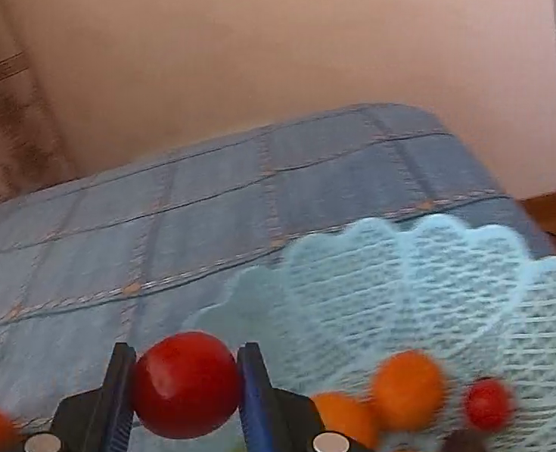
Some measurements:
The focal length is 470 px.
Q1. Identify whichever of the point at (94, 53) and the point at (192, 303) lies farther from the camera. Use a full sentence.
A1. In this photo, of the point at (94, 53) and the point at (192, 303), the more distant one is the point at (94, 53).

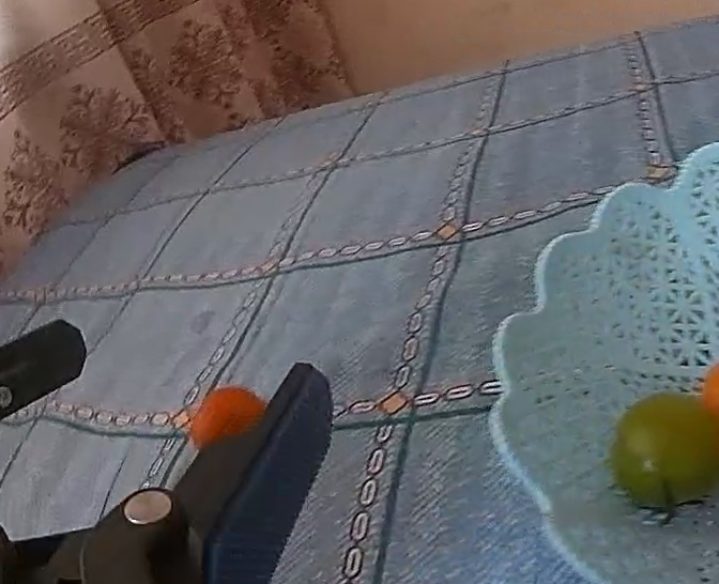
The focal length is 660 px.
Q2. Identify whichever of the point at (170, 228) and the point at (574, 208) lies farther from the camera. Use a full sentence.
A2. In this photo, of the point at (170, 228) and the point at (574, 208), the more distant one is the point at (170, 228).

